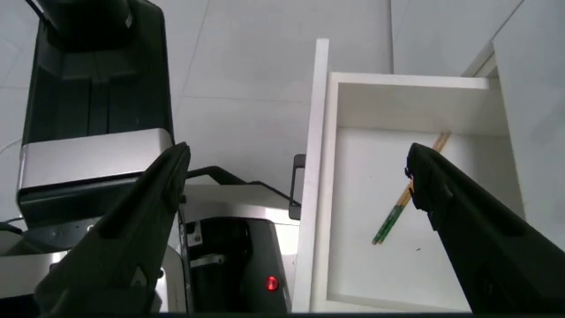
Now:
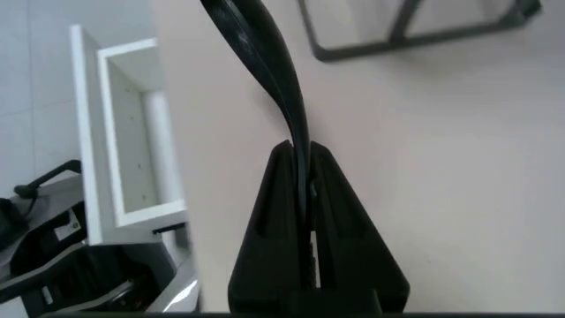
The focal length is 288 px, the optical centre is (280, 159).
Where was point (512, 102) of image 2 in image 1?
out of view
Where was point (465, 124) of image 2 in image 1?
out of view
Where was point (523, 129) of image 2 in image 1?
out of view
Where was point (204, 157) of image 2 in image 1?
out of view
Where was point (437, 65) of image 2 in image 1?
out of view
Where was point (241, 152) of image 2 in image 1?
out of view
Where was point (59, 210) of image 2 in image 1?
[190, 219]
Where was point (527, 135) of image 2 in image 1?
out of view
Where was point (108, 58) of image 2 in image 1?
[338, 83]
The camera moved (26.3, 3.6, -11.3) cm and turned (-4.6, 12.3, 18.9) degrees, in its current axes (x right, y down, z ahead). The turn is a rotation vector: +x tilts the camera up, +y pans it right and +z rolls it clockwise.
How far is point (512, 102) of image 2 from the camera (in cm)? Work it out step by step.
Same point in image 1: out of view, so can't triangulate
Depth by eye ≈ 18.9 cm
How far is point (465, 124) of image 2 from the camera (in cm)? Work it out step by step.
Same point in image 1: out of view, so can't triangulate
Depth by eye ≈ 18.5 cm
